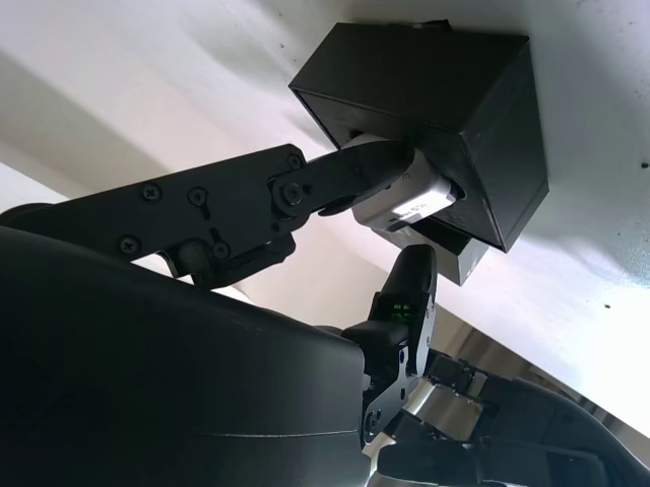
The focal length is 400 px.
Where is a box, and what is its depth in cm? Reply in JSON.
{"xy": [477, 112], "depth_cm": 12.1}
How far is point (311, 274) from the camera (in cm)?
123.1
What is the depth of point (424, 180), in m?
0.151
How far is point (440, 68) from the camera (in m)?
0.133
